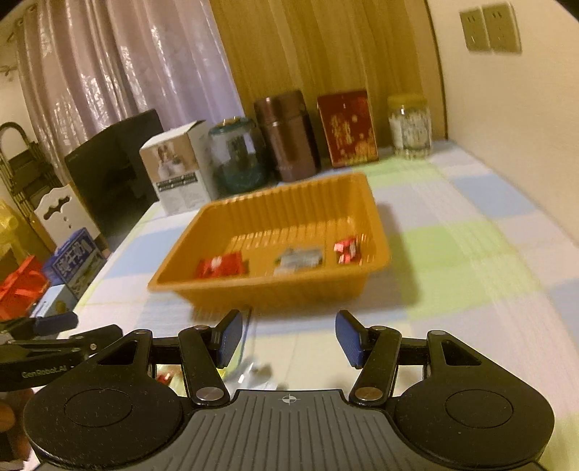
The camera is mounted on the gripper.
From where the picture was taken, the orange tray @ (376, 232) is about 26 cm away.
The z-distance from the camera to the surface at (275, 318) is 29 cm.
The depth at the surface at (154, 211) is 68 cm.
Given the surface at (411, 449) and the surface at (429, 225), the farther one from the lens is the surface at (429, 225).
In camera coordinates, the surface at (414, 67) has a depth of 49 cm.
